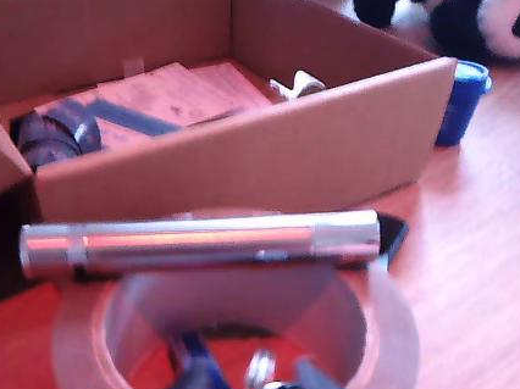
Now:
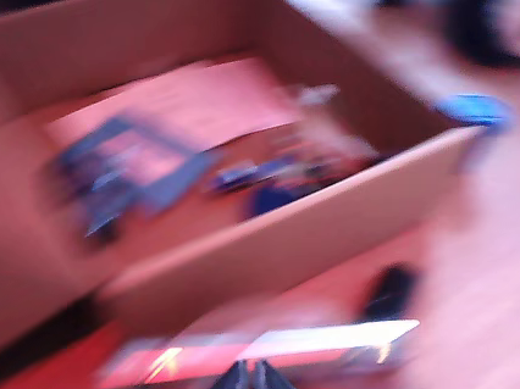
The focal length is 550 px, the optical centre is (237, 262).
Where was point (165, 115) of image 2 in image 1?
[136, 104]
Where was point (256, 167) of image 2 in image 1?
hidden
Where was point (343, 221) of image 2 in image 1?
[312, 151]
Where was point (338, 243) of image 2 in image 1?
[311, 184]
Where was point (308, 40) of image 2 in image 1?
[278, 28]
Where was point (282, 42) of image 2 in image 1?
[255, 38]
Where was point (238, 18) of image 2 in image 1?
[212, 23]
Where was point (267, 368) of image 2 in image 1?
on the gripper
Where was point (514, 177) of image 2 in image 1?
[502, 149]
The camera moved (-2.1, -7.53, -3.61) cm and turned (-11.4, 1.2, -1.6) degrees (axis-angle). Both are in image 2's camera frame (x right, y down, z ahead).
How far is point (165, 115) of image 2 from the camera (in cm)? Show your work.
Match in image 1: (136, 104)
Lens distortion: small
With the camera's turn undone = (136, 104) rotated by (11.4, -1.2, 1.6) degrees = (122, -28)
Disparity in y = -28 - 115 = -143 px
Pixels from centre = -28 - 262 = -290 px
Depth = (focal length × move down - pixels from centre × move ahead) / disparity = (550 × (-7.53) - (-290) × (-3.61)) / (-143) = (-4141.5 - 1046.9) / (-143) = -5188.4 / (-143) = 36.3 cm
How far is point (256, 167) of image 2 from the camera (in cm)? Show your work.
Match in image 1: hidden, so can't triangulate
Depth ≈ 34.3 cm
